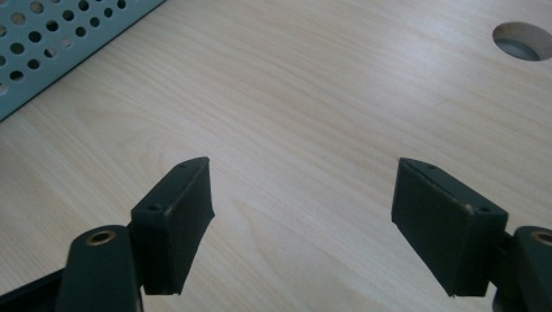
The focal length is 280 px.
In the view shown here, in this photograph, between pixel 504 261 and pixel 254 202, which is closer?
pixel 504 261

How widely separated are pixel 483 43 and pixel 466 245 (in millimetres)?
252

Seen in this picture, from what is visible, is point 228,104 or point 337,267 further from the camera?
point 228,104

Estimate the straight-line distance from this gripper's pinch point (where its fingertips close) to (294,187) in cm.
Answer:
7.6

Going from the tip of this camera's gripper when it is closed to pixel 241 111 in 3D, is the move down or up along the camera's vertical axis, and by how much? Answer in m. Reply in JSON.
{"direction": "up", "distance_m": 0.042}

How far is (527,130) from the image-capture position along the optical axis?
20.0cm

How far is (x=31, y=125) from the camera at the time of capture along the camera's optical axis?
0.732ft

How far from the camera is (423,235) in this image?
8.3 centimetres

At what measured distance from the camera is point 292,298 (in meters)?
0.156

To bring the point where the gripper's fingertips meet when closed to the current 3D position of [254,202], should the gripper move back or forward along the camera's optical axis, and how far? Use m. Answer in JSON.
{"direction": "forward", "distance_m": 0.071}

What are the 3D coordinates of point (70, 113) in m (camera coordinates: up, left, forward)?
(0.034, 0.165, 0.227)

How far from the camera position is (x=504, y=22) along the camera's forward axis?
0.254m

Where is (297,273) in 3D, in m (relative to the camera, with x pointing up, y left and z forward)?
(-0.067, -0.013, 0.162)

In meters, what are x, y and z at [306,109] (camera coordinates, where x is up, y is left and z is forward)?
(0.036, -0.024, 0.217)

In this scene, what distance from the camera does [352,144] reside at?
0.657 feet

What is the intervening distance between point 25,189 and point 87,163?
4.4cm

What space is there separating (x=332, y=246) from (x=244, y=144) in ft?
0.300

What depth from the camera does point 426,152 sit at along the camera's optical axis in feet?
0.639

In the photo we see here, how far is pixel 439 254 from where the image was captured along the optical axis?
7.6 cm

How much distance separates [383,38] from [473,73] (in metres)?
0.078

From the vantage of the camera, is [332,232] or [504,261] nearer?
[504,261]

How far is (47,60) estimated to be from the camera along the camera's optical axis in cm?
22.9

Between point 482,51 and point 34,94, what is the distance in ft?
1.243

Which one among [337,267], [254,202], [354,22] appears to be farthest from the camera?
[354,22]

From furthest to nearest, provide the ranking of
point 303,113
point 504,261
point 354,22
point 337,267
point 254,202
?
point 354,22
point 303,113
point 254,202
point 337,267
point 504,261

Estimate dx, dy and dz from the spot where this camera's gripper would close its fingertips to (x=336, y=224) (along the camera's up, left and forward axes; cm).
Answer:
(-3.5, -2.9, 6.2)

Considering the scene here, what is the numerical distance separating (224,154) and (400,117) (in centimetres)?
13.2
